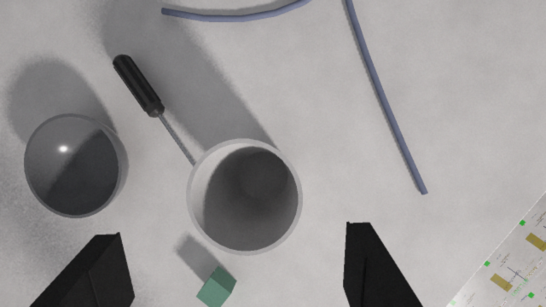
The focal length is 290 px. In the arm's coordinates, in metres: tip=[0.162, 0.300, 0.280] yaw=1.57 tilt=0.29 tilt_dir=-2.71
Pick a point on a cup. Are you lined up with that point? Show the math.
Cup: at (244, 197)
Going straight down, the gripper lands at: (282, 172)
Error right in the image ≈ -0.036 m
Error up in the image ≈ -0.021 m
Image right, in the arm's axes = (cos(yaw), sin(yaw)) = (cos(1.57), sin(1.57)) = (0.001, 1.000)
Image up, in the arm's axes = (-sin(yaw), cos(yaw)) = (-1.000, 0.001)
Move = error right × image right + error up × image up = -0.036 × (0.001, 1.000) + (-0.021) × (-1.000, 0.001) = (0.021, -0.036) m
Goal = tip + move = (0.162, 0.300) + (0.021, -0.036) = (0.183, 0.264) m
Distance to move = √(0.021² + (-0.036)²) = 0.042 m
Lined up (within 0.02 m)? 0.042 ≥ 0.02, so no
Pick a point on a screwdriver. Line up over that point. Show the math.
Screwdriver: at (144, 94)
Going straight down, the gripper lands at: (282, 172)
Error right in the image ≈ -0.126 m
Error up in the image ≈ 0.078 m
Image right, in the arm's axes = (cos(yaw), sin(yaw)) = (cos(1.57), sin(1.57)) = (0.001, 1.000)
Image up, in the arm's axes = (-sin(yaw), cos(yaw)) = (-1.000, 0.001)
Move = error right × image right + error up × image up = -0.126 × (0.001, 1.000) + 0.078 × (-1.000, 0.001) = (-0.078, -0.126) m
Goal = tip + move = (0.162, 0.300) + (-0.078, -0.126) = (0.084, 0.174) m
Distance to move = √((-0.078)² + (-0.126)²) = 0.148 m
Lined up already (within 0.02 m)? 0.148 ≥ 0.02, so no
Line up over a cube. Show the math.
Cube: at (216, 288)
Going straight down, the gripper lands at: (282, 172)
Error right in the image ≈ -0.064 m
Error up in the image ≈ -0.105 m
Image right, in the arm's axes = (cos(yaw), sin(yaw)) = (cos(1.57), sin(1.57)) = (0.001, 1.000)
Image up, in the arm's axes = (-sin(yaw), cos(yaw)) = (-1.000, 0.001)
Move = error right × image right + error up × image up = -0.064 × (0.001, 1.000) + (-0.105) × (-1.000, 0.001) = (0.105, -0.064) m
Goal = tip + move = (0.162, 0.300) + (0.105, -0.064) = (0.267, 0.236) m
Distance to move = √(0.105² + (-0.064)²) = 0.123 m
Lined up already (within 0.02 m)? 0.123 ≥ 0.02, so no
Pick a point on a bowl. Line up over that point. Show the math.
Bowl: at (75, 165)
Going straight down, the gripper lands at: (282, 172)
Error right in the image ≈ -0.212 m
Error up in the image ≈ 0.011 m
Image right, in the arm's axes = (cos(yaw), sin(yaw)) = (cos(1.57), sin(1.57)) = (0.001, 1.000)
Image up, in the arm's axes = (-sin(yaw), cos(yaw)) = (-1.000, 0.001)
Move = error right × image right + error up × image up = -0.212 × (0.001, 1.000) + 0.011 × (-1.000, 0.001) = (-0.011, -0.212) m
Goal = tip + move = (0.162, 0.300) + (-0.011, -0.212) = (0.151, 0.088) m
Distance to move = √((-0.011)² + (-0.212)²) = 0.212 m
Lined up already (within 0.02 m)? 0.212 ≥ 0.02, so no
